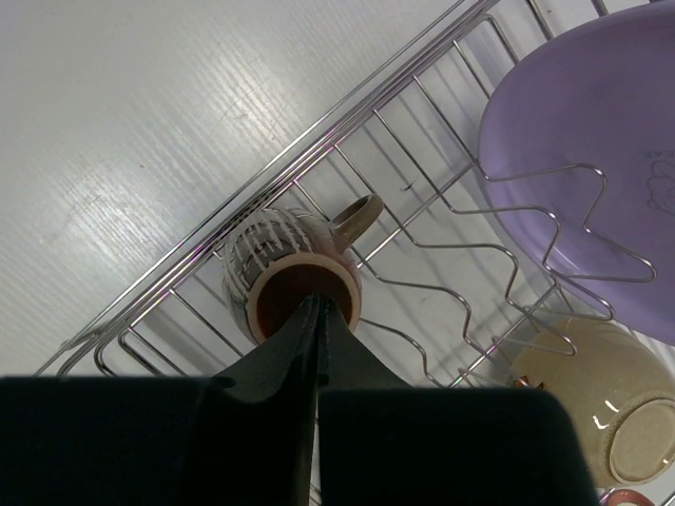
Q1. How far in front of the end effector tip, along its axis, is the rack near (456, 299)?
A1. approximately 83 millimetres

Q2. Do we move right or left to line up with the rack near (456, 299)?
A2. right

